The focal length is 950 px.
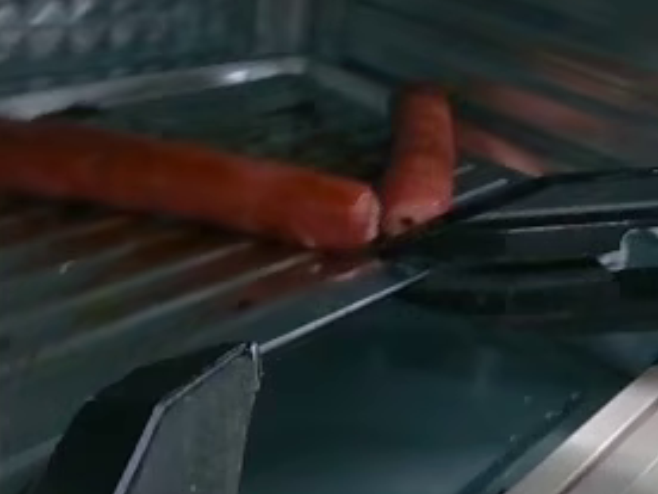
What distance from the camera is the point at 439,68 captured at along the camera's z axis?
1.391ft

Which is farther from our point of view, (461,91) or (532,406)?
(461,91)

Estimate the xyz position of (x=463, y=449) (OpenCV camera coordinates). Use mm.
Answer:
(39, 59, 266)

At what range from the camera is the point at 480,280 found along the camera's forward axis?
0.23 metres

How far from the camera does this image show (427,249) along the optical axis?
0.787ft

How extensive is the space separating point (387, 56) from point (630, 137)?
0.450 feet

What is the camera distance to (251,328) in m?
0.26

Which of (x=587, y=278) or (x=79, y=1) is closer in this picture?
(x=587, y=278)

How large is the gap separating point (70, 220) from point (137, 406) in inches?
9.29

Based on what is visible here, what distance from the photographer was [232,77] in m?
0.45

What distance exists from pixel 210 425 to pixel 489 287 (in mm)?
145

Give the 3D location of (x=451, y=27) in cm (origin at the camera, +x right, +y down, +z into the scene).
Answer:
(5.4, -9.5, 41.3)

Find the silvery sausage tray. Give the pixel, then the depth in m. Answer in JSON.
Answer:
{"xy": [156, 292], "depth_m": 0.278}

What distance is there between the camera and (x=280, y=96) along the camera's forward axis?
438 mm

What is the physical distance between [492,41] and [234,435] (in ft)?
1.08

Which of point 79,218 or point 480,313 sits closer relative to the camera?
point 480,313

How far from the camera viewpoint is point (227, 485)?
3.71 inches

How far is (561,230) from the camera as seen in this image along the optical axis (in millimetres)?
211
